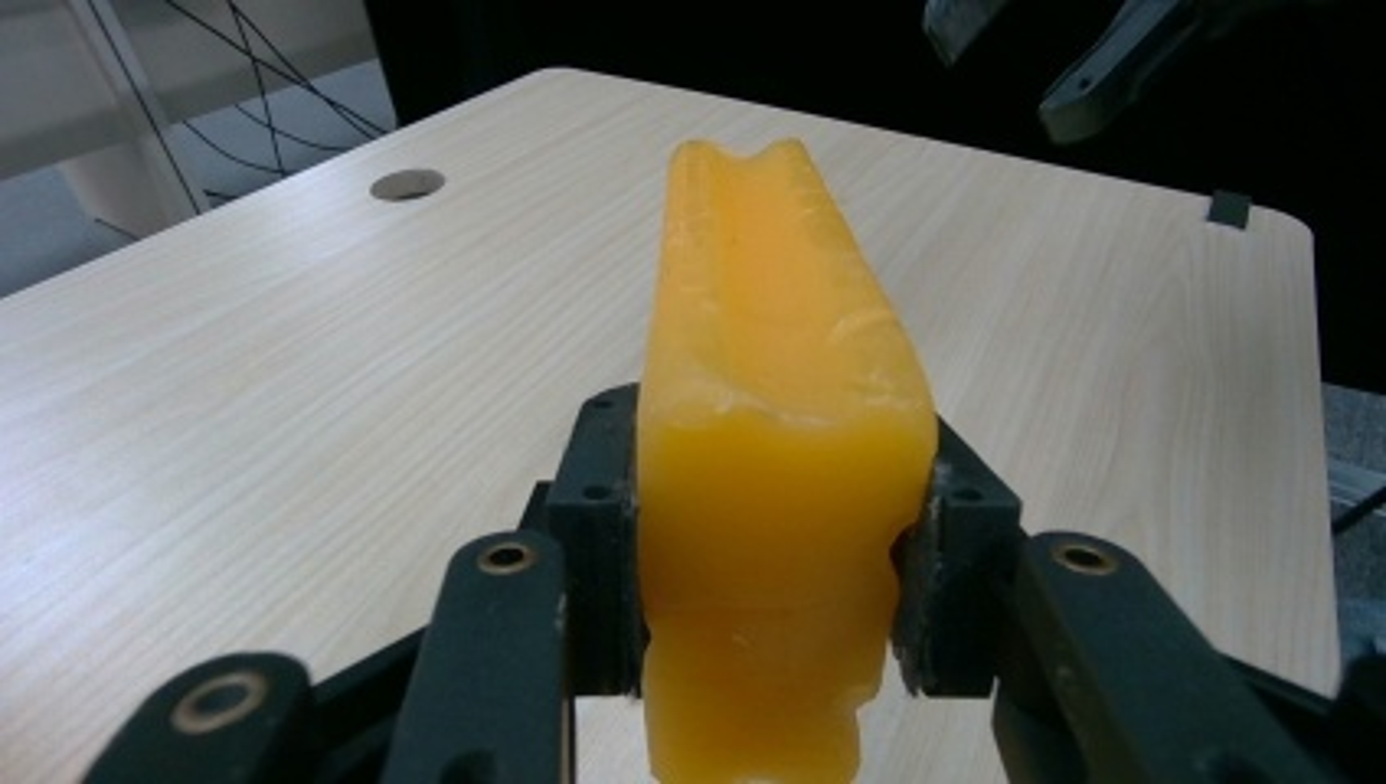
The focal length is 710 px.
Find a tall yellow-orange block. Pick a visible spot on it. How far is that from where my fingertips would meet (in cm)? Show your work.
Where the fingertips would meet: pixel (753, 439), depth ≈ 11.4 cm
Tall yellow-orange block: pixel (786, 426), depth ≈ 7.1 cm
Ahead = object depth − fingertip depth = 7.1 − 11.4 = -4.3 cm
Right of the fingertips ≈ 0.0 cm
Down from the fingertips ≈ -0.4 cm
Total distance = √(ahead² + right² + down²) = √((-4.3)² + 0.0² + (-0.4)²) = 4.3 cm
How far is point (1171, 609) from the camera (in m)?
0.061
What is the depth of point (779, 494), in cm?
7.3
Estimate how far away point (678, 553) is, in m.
0.077
